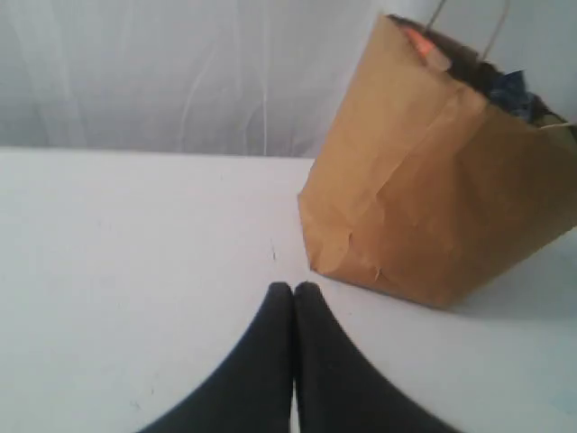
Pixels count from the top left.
The point at column 115, row 176 and the point at column 89, row 222: distance?
[A] 0.05 m
[B] 0.18 m
[C] 0.12 m
[D] 0.08 m
-> C
The point at column 366, row 110 and the point at column 128, row 70: distance?
[A] 0.21 m
[B] 0.92 m
[C] 1.94 m
[D] 0.44 m
-> D
The point at column 339, row 16 and the point at column 446, row 236: distance?
[A] 0.18 m
[B] 0.29 m
[C] 0.11 m
[D] 0.45 m
-> D
is the point at column 339, row 16 further away than 1 m from cam
[A] No
[B] Yes
-> A
From the camera, how far is the point at column 446, row 236?
[A] 0.41 m
[B] 0.77 m
-> A
